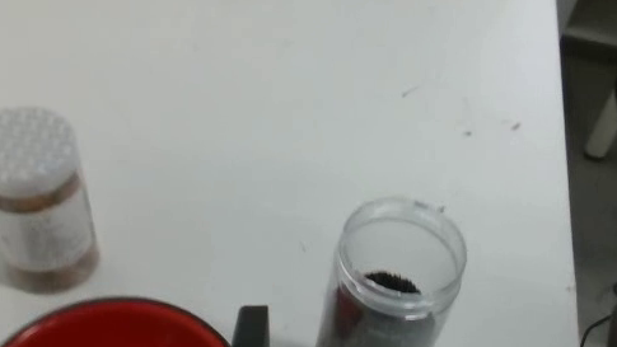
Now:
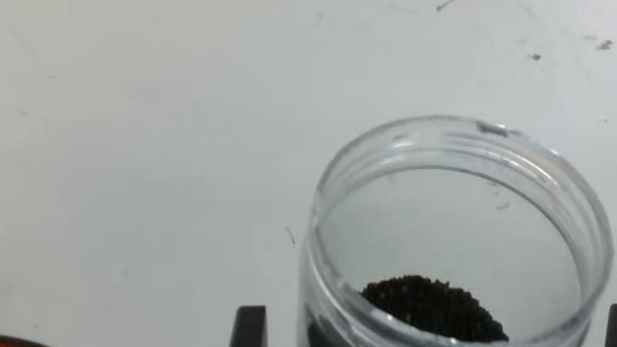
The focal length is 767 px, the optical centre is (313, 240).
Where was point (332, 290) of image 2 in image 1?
[349, 272]
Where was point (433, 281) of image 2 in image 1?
[392, 274]
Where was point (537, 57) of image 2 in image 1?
[469, 133]
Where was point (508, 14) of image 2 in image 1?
[451, 102]
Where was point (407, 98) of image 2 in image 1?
[380, 159]
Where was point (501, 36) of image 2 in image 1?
[445, 117]
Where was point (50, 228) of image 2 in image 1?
[148, 238]
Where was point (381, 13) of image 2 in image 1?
[363, 97]
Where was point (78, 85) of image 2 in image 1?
[158, 142]
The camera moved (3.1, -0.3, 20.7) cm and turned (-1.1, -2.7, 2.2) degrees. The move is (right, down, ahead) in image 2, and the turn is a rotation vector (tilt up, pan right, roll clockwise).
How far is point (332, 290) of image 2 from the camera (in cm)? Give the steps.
Match in image 1: (349, 272)
Lens distortion: small
Without the rotation = (349, 272) rotated by (1.1, 2.7, -2.2) degrees = (386, 255)
Shift in x = 386 - 332 = 54 px
Pixels from centre = 386 - 313 = 73 px
Depth = (focal length · move right - pixels from centre · move ahead) / shift = (767 · 3.1 - 73 · 20.7) / 54 = (2377.7 - 1511.1) / 54 = 866.6 / 54 = 16.0 cm
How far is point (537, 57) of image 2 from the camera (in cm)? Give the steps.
Match in image 1: (469, 133)
Lens distortion: small
Without the rotation = (469, 133) rotated by (1.1, 2.7, -2.2) degrees = (503, 110)
Shift in y = 110 - 57 = 53 px
Pixels from centre = 110 - 240 = -130 px
Depth = (focal length · move down - pixels from centre · move ahead) / shift = (767 · (-0.3) - (-130) · 20.7) / 53 = (-230.1 - (-2691)) / 53 = 2460.9 / 53 = 46.4 cm
